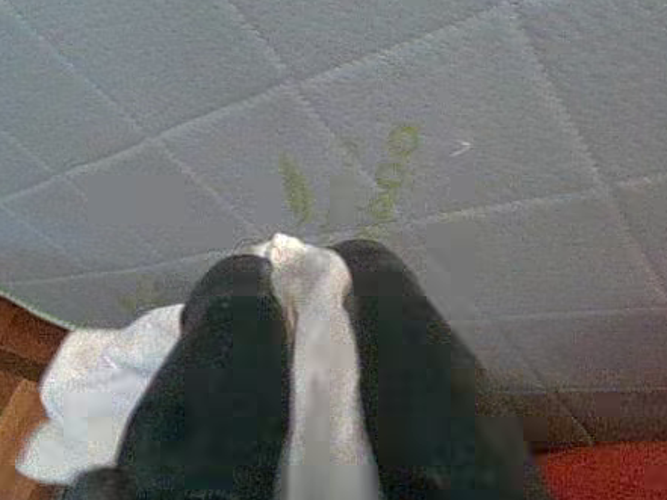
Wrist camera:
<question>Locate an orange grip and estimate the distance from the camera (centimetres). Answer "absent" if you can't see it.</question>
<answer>absent</answer>
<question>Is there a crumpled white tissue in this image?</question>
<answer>yes</answer>
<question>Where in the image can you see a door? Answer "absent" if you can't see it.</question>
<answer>absent</answer>
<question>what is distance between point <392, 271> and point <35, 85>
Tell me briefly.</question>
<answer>roughly 32.5 cm</answer>
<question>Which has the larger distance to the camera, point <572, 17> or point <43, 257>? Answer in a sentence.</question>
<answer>Point <43, 257> is the farther one.</answer>
